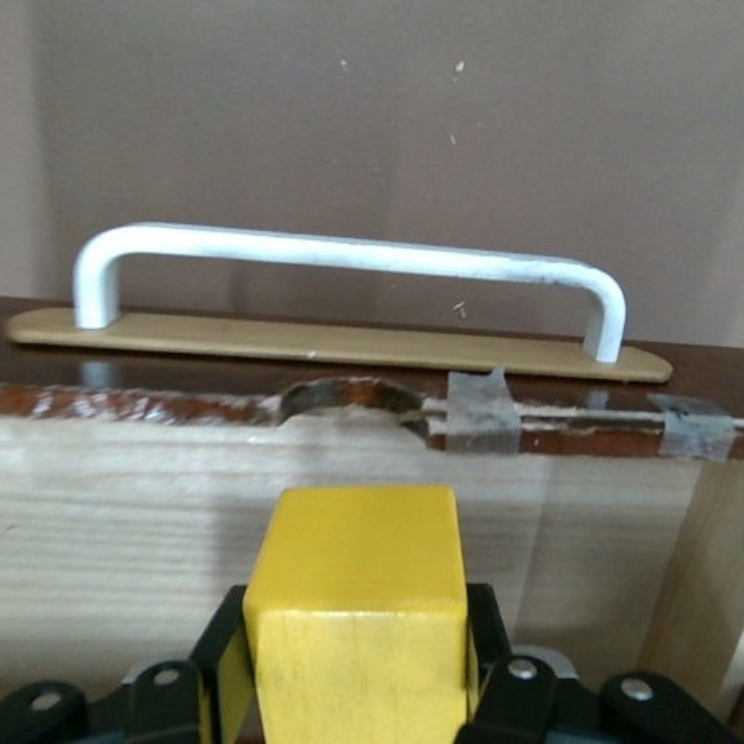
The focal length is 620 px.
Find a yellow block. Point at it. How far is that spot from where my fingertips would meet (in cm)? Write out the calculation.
Where the fingertips would meet: at (360, 613), depth ≈ 16.4 cm
Yellow block: at (358, 643), depth ≈ 13.2 cm
Ahead = object depth - fingertip depth = 13.2 - 16.4 = -3.2 cm
Right of the fingertips ≈ 0.2 cm
Down from the fingertips ≈ -0.5 cm
Straight-line distance = sqrt(ahead^2 + right^2 + down^2) = sqrt((-3.2)^2 + 0.2^2 + (-0.5)^2) = 3.2 cm
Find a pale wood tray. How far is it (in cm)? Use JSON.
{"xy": [111, 513], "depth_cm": 24.0}
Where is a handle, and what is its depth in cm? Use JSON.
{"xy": [351, 265], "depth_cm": 18.0}
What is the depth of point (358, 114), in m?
0.300
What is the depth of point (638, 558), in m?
0.273
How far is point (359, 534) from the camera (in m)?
0.153
